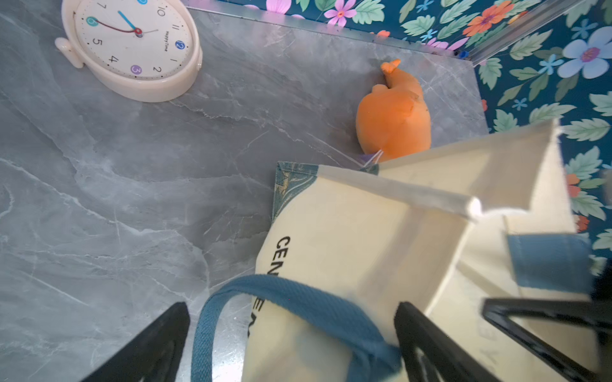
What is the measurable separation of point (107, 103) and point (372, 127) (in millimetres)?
337

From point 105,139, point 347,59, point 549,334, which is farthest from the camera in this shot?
point 347,59

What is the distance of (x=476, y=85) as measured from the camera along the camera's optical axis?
574 millimetres

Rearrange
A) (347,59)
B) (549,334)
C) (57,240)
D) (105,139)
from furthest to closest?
1. (347,59)
2. (105,139)
3. (57,240)
4. (549,334)

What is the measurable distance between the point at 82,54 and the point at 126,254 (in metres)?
0.196

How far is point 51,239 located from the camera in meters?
0.212

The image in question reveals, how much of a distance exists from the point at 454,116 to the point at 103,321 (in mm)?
719

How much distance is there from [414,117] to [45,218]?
44.6 centimetres

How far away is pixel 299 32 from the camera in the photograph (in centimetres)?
37.0

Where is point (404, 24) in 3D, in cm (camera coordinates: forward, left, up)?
(44.9, -22.9, 33.1)

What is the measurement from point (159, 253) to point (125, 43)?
0.729 ft

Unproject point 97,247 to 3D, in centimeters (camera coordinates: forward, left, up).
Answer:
(22.5, 20.9, -5.4)

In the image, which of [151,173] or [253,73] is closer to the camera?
[151,173]

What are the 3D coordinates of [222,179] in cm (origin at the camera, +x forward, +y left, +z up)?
(28.3, 9.7, 1.5)

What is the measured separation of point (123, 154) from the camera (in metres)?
0.245

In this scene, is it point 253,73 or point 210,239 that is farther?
point 253,73

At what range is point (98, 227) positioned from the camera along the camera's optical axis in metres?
0.227

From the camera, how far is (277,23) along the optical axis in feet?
1.167

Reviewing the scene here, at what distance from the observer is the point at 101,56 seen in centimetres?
22.4

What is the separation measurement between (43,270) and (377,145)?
0.413 m

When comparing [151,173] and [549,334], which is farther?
[151,173]

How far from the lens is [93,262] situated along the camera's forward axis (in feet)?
0.728

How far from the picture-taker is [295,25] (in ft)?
1.213
